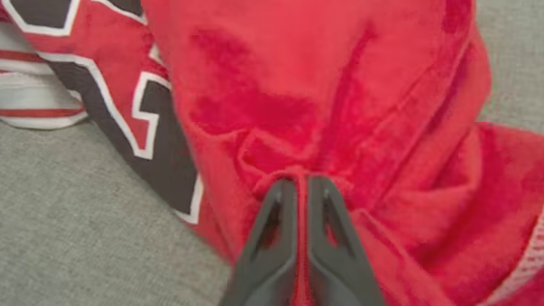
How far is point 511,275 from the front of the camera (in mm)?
100

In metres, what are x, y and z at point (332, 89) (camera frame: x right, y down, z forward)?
(0.016, -0.017, 0.122)

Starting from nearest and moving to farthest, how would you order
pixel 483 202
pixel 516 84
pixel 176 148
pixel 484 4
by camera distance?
pixel 483 202 → pixel 176 148 → pixel 516 84 → pixel 484 4

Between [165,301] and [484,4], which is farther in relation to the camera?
[484,4]

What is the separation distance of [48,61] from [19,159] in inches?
1.64

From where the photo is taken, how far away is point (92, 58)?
0.476 ft

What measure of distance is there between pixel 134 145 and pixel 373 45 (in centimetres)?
8.0

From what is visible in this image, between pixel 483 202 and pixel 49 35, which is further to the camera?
pixel 49 35

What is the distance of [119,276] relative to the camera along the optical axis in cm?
13.3

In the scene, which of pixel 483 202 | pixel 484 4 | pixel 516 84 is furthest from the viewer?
pixel 484 4

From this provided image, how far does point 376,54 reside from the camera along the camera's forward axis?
0.136m

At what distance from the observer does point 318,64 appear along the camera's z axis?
0.414 ft

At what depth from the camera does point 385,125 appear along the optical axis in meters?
0.121

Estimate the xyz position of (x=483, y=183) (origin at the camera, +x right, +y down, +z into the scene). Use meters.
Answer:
(0.055, 0.008, 0.114)

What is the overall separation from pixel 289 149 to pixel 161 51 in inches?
2.00

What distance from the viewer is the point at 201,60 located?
0.121m

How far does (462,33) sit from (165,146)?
0.098m

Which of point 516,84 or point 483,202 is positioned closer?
point 483,202

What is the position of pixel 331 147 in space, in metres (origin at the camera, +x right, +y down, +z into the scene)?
(0.016, -0.001, 0.120)

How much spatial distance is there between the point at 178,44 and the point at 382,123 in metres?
0.060

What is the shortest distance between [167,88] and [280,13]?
0.042 m

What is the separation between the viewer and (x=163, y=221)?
143 millimetres

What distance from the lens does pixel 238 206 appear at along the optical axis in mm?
111
